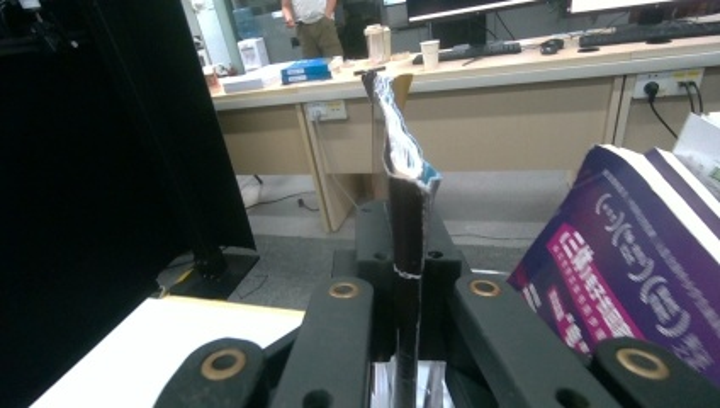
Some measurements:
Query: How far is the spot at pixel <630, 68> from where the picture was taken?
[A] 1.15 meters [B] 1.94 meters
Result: [A]
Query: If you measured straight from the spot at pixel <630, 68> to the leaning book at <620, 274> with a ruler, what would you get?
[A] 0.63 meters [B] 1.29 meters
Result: [B]
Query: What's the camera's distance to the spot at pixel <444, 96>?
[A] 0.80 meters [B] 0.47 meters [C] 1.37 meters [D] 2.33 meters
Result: [C]
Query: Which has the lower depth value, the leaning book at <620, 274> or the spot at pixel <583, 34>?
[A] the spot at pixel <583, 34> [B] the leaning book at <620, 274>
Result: [B]
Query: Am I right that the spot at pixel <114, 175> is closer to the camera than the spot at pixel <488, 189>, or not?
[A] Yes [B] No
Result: [A]
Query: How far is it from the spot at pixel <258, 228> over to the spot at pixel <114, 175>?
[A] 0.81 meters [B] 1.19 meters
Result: [A]
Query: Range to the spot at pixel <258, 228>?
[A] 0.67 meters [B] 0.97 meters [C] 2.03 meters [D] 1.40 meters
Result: [C]
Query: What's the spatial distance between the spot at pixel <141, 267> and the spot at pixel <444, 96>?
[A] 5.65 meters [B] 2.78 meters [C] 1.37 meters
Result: [C]
